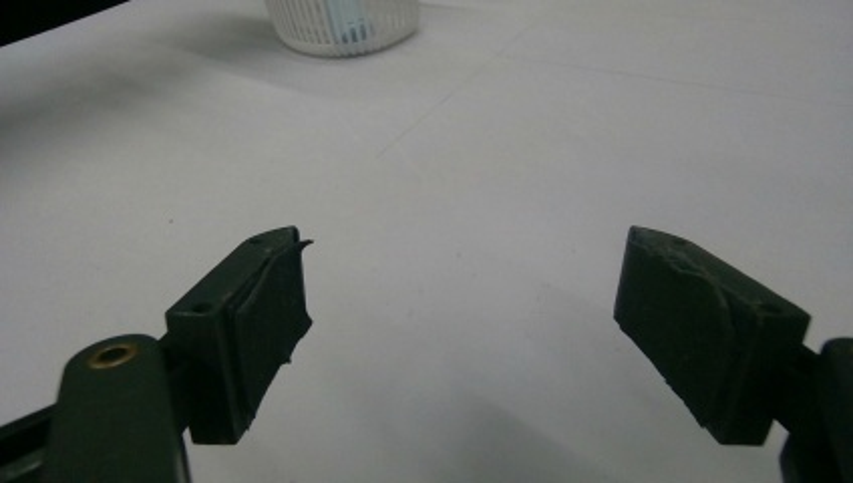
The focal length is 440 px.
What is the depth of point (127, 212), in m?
0.227
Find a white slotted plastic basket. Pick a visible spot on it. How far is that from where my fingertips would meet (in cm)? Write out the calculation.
Where the fingertips would meet: pixel (460, 275), depth ≈ 11.2 cm
White slotted plastic basket: pixel (324, 27), depth ≈ 30.9 cm
Forward = object depth - fingertip depth = 30.9 - 11.2 = 19.7 cm
Right of the fingertips ≈ -8.0 cm
Down from the fingertips ≈ -16.2 cm
Distance = √(forward² + right² + down²) = √(19.7² + (-8.0)² + (-16.2)²) = 26.7 cm
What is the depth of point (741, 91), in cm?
23.4
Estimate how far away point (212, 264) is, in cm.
19.1
